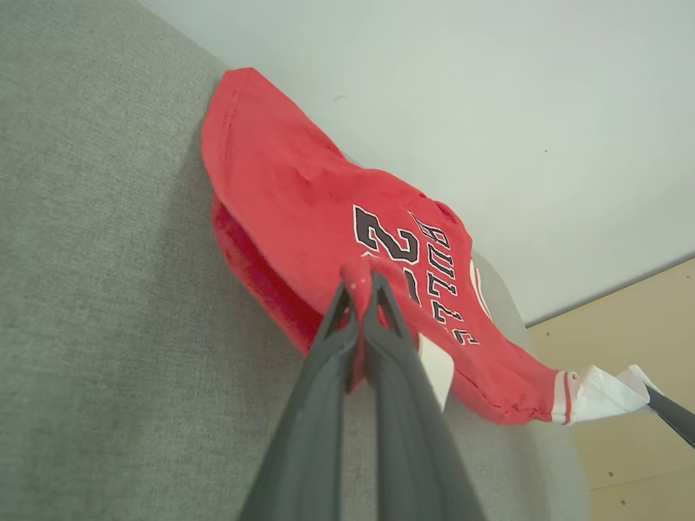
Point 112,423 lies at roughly 0.14 metres from the camera.
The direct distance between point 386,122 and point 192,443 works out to 0.53 metres.
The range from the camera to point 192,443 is 0.15 metres.
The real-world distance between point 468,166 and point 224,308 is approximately 0.58 metres.
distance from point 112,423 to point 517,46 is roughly 0.62 metres
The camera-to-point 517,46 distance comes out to 0.50 metres.
